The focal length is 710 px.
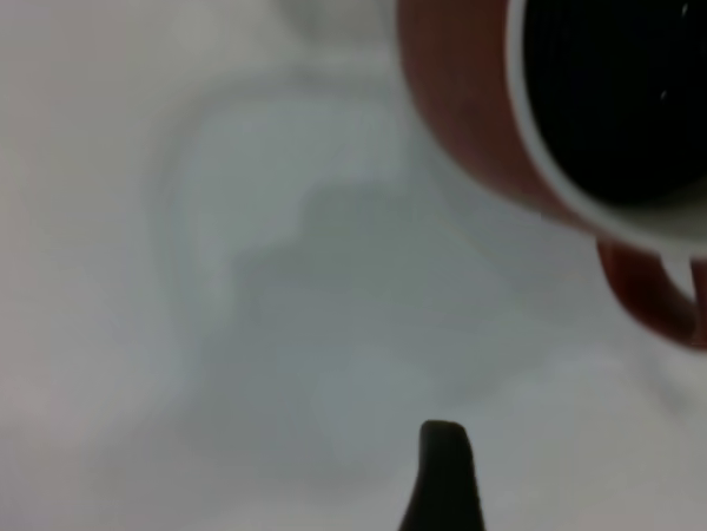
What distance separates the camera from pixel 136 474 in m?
0.247

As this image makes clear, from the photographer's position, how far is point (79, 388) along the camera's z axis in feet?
0.770

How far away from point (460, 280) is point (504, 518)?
99 mm

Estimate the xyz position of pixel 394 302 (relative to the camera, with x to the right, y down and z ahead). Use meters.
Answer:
(0.014, 0.012, 0.238)

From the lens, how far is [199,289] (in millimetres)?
229

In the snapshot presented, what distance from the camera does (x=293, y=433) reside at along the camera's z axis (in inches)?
9.83

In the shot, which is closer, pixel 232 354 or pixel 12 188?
pixel 12 188

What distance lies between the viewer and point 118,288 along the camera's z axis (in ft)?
0.740

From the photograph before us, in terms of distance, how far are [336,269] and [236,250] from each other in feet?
0.107

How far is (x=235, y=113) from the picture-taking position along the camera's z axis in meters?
0.213

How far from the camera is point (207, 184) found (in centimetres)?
21.9

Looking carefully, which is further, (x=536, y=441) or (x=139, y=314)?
(x=536, y=441)

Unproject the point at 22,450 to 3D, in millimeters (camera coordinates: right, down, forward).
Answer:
(-110, 62, 239)

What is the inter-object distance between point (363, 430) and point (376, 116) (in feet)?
0.358

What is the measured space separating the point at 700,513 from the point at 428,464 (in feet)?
0.738

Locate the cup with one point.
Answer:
(470, 104)

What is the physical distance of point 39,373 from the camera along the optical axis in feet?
0.759

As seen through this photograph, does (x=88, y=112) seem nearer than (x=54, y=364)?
Yes
